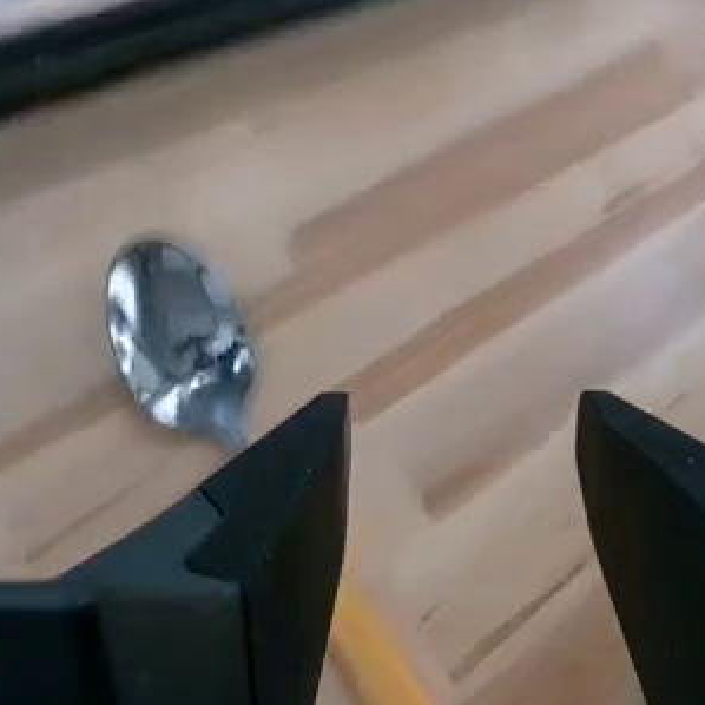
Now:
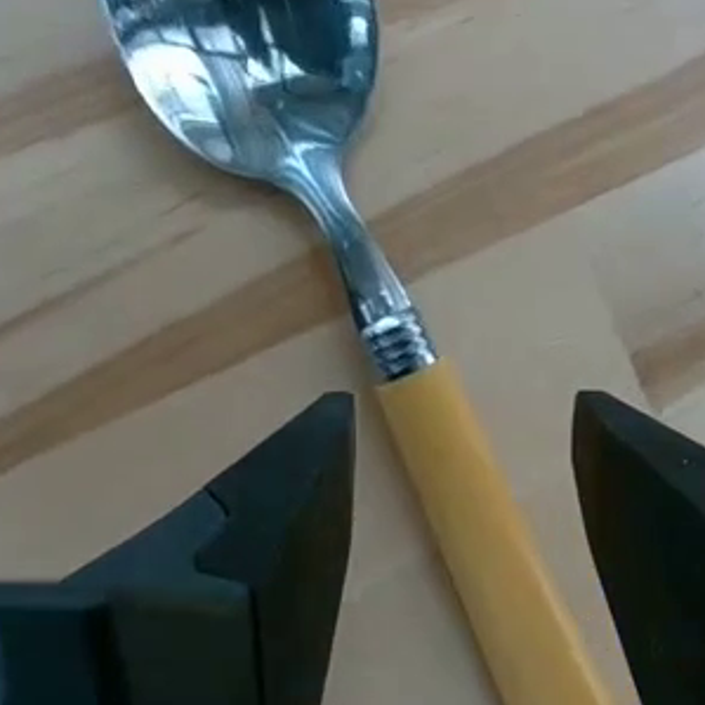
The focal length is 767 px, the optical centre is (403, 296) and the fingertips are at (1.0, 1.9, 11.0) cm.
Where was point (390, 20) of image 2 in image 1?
[259, 331]
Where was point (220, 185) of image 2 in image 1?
[176, 436]
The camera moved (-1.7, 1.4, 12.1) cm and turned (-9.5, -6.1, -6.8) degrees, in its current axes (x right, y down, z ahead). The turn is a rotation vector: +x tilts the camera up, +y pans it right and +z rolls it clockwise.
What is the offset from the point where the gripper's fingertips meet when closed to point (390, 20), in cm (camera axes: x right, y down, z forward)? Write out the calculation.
Match in image 1: (259, 331)
Lens distortion: small
Corrected for the turn = (259, 331) rotated by (9.5, 6.1, 6.8) degrees = (346, 192)
Shift in y = 192 - 20 = 172 px
Pixels from centre = 192 - 296 = -104 px
Depth = (focal length * move down - pixels from centre * move ahead) / shift = (767 * 1.4 - (-104) * 12.1) / 172 = (1073.8 - (-1258.4)) / 172 = 2332.2 / 172 = 13.6 cm
Right of the camera = (x - centre x) * depth / focal length = (390 - 403) * 13.6 / 767 = -0.2 cm
Down from the camera = (y - centre y) * depth / focal length = (20 - 296) * 13.6 / 767 = -4.9 cm
Offset = (right, down, depth) - fingertips = (-0.2, -4.9, 13.6) - (1.0, 1.9, 11.0) = (-1.2, -6.8, 2.6) cm
Between the fingers? no
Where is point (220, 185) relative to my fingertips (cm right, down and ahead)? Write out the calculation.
Match in image 1: (176, 436)
Lens distortion: small
Corrected for the turn = (176, 436) rotated by (9.5, 6.1, 6.8) degrees = (258, 284)
Shift in y = 284 - 185 = 99 px
Pixels from centre = 284 - 296 = -12 px
Depth = (focal length * move down - pixels from centre * move ahead) / shift = (767 * 1.4 - (-12) * 12.1) / 99 = (1073.8 - (-145.2)) / 99 = 1219 / 99 = 12.3 cm
Right of the camera = (x - centre x) * depth / focal length = (220 - 403) * 12.3 / 767 = -2.9 cm
Down from the camera = (y - centre y) * depth / focal length = (185 - 296) * 12.3 / 767 = -1.8 cm
Offset = (right, down, depth) - fingertips = (-2.9, -1.8, 12.3) - (1.0, 1.9, 11.0) = (-3.9, -3.7, 1.3) cm
Between the fingers? no
